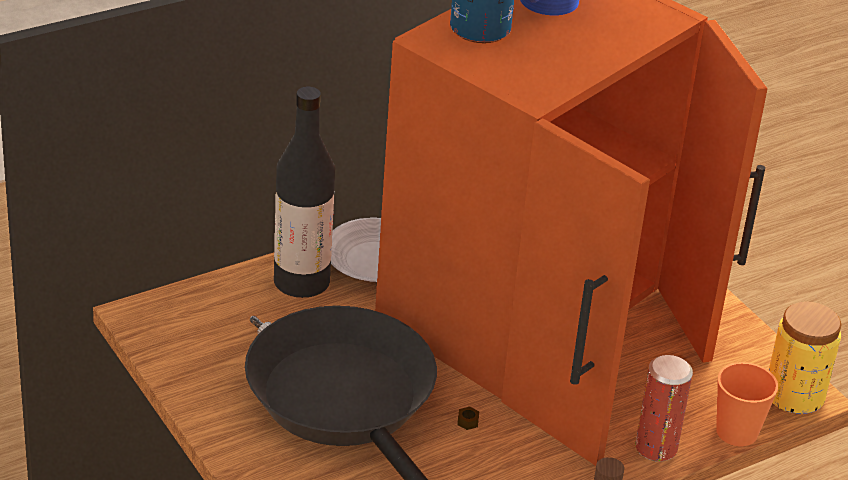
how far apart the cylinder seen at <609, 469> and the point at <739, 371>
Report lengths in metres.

Around 0.22 metres.

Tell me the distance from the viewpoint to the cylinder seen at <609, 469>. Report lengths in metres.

Somewhere near 2.41 metres.

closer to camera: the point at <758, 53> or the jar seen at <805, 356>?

the jar seen at <805, 356>

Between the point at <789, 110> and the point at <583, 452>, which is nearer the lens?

The point at <583, 452>, it seems.

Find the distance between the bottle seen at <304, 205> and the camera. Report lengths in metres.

It's about 2.57 metres away.

